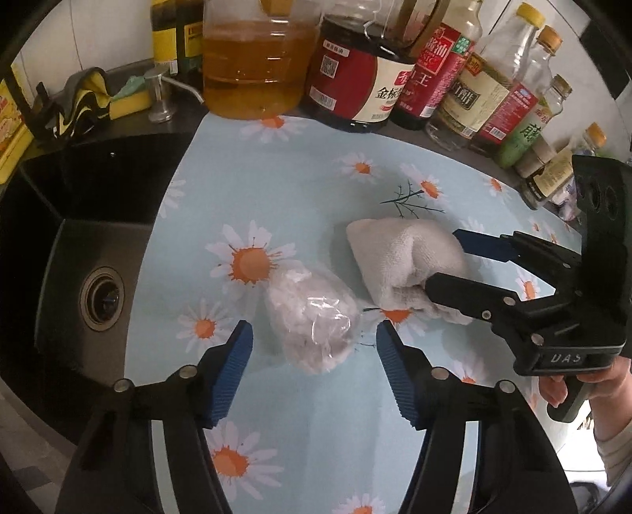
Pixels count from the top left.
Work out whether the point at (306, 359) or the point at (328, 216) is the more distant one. the point at (328, 216)
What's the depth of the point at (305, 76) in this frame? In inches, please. Somewhere near 7.8in.
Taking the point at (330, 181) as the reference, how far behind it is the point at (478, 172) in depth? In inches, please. by 2.5in
